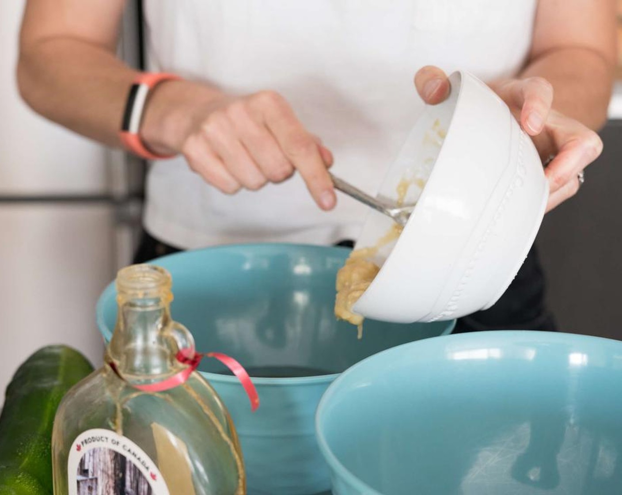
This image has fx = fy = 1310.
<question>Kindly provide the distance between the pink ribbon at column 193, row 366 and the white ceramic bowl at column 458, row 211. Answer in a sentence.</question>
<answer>The white ceramic bowl at column 458, row 211 lies at a distance from the pink ribbon at column 193, row 366 of about 6.1 in.</answer>
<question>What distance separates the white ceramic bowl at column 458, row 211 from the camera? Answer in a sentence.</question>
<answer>The white ceramic bowl at column 458, row 211 has a depth from the camera of 25.8 in.</answer>
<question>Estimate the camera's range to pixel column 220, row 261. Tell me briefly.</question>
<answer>The depth of pixel column 220, row 261 is 33.9 in.</answer>
